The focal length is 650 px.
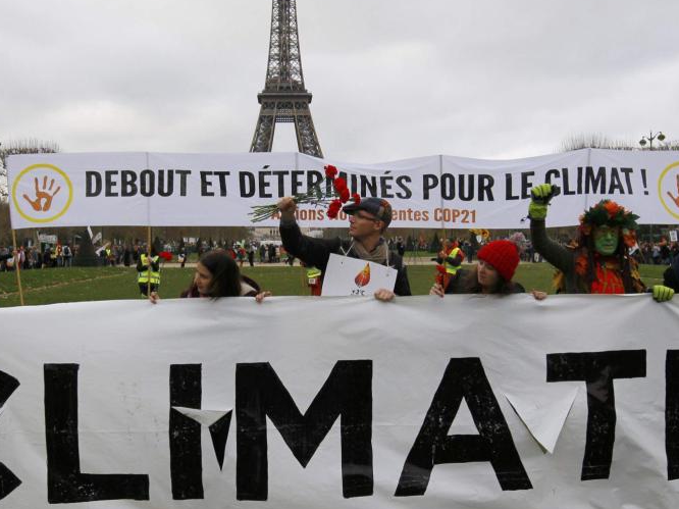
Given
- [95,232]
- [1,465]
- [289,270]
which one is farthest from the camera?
[95,232]

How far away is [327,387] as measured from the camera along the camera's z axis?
12.5ft

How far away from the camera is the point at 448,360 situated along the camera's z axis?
3.88 metres

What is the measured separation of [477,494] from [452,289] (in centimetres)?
123

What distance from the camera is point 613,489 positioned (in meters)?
3.89

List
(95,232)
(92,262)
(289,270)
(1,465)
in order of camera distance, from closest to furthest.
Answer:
(1,465), (289,270), (92,262), (95,232)

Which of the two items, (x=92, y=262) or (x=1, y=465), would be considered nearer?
(x=1, y=465)

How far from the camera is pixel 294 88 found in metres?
74.0

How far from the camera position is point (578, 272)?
4.37 meters

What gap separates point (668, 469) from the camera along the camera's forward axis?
3950mm

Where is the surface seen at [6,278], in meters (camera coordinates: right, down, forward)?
(-14.73, 1.08, 28.61)

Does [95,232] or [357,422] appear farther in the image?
[95,232]

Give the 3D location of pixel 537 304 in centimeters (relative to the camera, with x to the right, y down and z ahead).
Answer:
(120, 30, 397)

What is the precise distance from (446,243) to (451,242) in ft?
5.36

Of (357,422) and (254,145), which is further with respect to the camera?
(254,145)

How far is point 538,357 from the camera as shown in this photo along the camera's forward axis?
12.9 ft

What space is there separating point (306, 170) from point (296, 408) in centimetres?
490

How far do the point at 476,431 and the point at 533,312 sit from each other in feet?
2.59

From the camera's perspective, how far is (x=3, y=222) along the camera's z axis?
71165 millimetres

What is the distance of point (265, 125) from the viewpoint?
235 ft

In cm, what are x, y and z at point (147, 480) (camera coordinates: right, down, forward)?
(-107, 127, 365)

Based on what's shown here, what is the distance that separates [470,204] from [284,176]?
2.31 metres

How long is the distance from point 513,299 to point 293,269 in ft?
113
